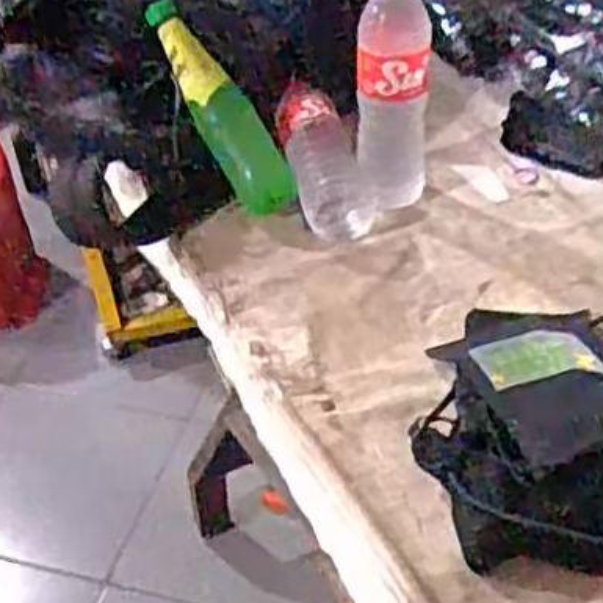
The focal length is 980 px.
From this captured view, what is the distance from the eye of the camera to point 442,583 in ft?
2.037

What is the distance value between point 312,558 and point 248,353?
0.987 meters

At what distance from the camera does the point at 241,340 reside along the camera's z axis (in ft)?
2.711

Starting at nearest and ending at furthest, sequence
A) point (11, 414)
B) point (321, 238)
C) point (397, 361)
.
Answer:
point (397, 361), point (321, 238), point (11, 414)

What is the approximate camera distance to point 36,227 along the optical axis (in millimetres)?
2208

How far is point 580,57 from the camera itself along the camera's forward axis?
3.095 ft

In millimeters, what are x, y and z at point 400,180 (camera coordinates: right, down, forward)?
(94, -114, 939)

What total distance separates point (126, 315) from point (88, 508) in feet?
1.442

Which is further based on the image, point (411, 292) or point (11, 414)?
point (11, 414)

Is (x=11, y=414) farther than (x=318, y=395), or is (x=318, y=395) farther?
(x=11, y=414)

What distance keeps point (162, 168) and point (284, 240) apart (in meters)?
0.151

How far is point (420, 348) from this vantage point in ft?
2.627

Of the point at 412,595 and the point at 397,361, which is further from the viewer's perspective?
the point at 397,361

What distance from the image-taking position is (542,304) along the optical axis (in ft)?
2.714

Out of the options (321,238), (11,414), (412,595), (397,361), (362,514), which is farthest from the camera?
(11,414)

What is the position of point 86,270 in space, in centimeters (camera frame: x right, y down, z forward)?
(-47.3, -6.6, 218.3)

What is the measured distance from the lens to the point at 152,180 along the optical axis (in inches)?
38.81

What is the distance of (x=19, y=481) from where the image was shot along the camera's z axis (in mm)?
1961

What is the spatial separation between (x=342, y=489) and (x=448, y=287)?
22.9 centimetres

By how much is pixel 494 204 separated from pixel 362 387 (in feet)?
0.897

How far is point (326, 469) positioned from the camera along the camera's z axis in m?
0.734

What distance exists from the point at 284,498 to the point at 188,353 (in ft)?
1.432

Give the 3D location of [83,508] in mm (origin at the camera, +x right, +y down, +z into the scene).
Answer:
(-423, 404, 1889)
